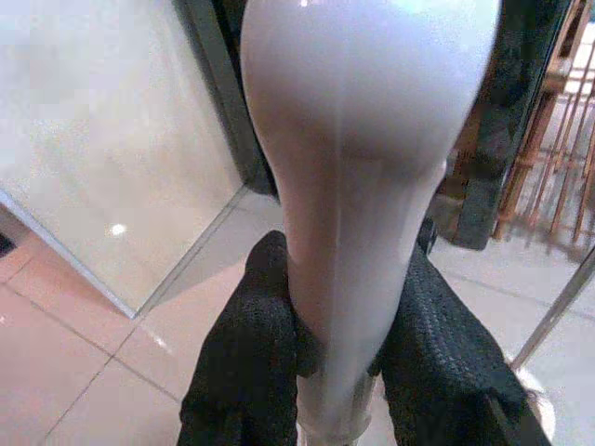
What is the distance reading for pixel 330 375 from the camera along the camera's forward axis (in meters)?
0.07

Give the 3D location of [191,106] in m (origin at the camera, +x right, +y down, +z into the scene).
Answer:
(-0.289, -0.313, 0.995)

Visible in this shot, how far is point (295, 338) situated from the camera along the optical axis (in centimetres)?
6.3

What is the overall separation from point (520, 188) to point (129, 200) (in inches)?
36.01

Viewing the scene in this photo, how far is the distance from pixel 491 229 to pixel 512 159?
0.21 metres

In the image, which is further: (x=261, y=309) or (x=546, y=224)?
(x=546, y=224)

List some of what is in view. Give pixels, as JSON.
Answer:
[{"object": "glossy white broom handle", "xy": [362, 167]}]

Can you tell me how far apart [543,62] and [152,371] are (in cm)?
103.6

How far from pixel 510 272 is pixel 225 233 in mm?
784

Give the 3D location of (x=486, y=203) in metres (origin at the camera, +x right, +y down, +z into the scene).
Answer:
(0.427, -0.047, 0.860)

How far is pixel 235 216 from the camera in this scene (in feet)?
3.88

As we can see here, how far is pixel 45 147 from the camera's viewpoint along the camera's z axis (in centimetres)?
73.6

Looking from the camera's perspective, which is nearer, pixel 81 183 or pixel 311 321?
pixel 311 321

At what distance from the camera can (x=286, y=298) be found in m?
0.07

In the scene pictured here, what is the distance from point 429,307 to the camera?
0.06 meters

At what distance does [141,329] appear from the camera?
39.09 inches

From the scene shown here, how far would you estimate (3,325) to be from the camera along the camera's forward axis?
42.58 inches
